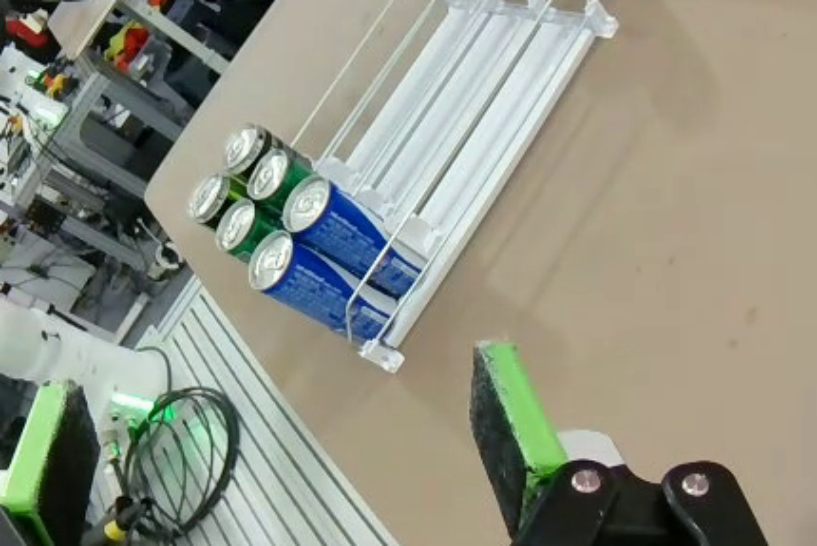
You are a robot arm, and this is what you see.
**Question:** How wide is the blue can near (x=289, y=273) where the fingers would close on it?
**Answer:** 47 mm.

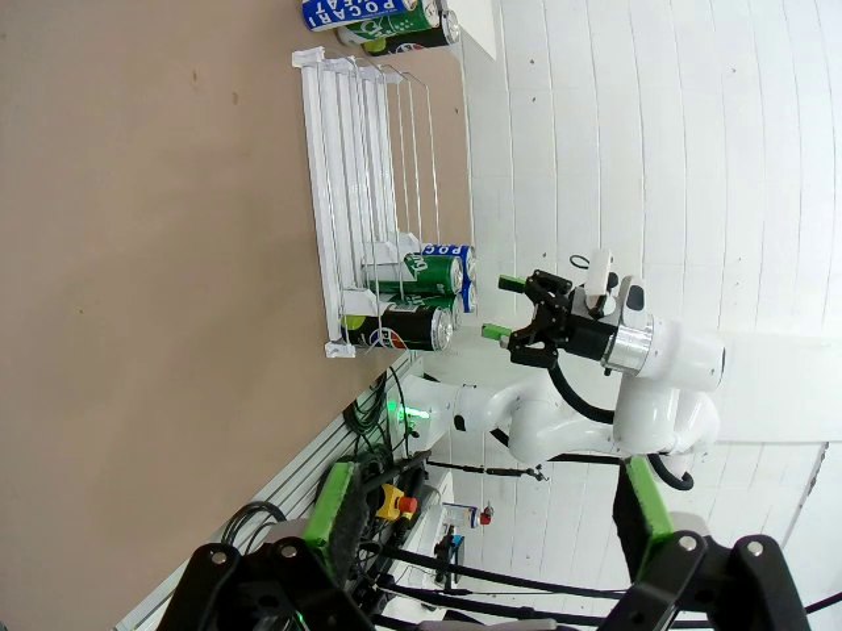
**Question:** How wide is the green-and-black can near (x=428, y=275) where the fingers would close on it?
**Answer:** 53 mm.

